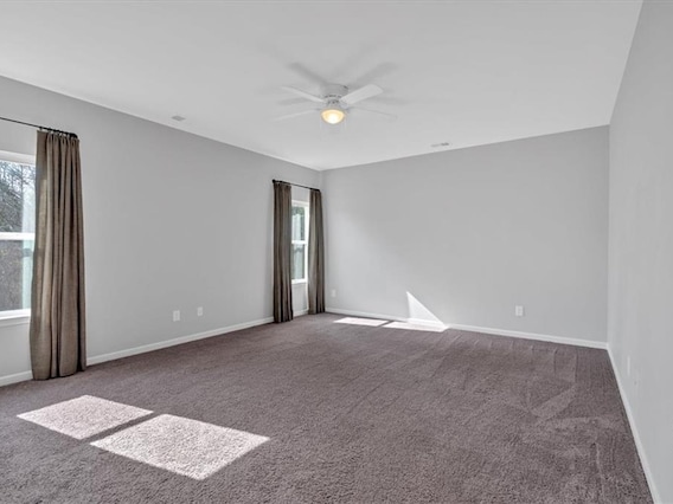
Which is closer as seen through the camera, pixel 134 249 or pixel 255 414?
pixel 255 414

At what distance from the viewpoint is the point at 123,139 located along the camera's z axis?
417 centimetres

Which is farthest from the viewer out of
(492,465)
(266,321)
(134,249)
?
(266,321)

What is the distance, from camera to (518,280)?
201 inches

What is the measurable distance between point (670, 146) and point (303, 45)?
226 centimetres

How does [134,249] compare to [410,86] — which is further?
[134,249]

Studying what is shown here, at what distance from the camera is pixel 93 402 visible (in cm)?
296

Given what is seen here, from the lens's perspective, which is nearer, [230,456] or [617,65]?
[230,456]

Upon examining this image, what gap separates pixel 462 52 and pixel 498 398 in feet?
8.81

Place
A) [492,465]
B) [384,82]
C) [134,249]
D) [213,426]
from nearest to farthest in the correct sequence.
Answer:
[492,465]
[213,426]
[384,82]
[134,249]

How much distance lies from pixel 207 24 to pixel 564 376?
4.09 m

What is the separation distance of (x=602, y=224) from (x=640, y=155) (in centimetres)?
256

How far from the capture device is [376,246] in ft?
21.1

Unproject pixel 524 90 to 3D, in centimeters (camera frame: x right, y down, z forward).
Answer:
(172, -148, 349)

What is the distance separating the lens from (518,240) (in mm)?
5102

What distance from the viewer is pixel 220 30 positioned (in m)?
2.58

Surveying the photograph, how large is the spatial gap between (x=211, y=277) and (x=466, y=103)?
3730 mm

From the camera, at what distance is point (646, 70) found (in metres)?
2.15

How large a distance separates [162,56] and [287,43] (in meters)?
0.99

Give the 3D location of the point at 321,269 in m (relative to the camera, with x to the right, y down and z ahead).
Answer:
(-0.27, 0.31, 6.89)

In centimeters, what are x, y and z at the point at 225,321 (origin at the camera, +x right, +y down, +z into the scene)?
(-154, 97, 535)

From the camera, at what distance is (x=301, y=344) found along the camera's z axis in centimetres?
471

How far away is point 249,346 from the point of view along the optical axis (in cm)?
465
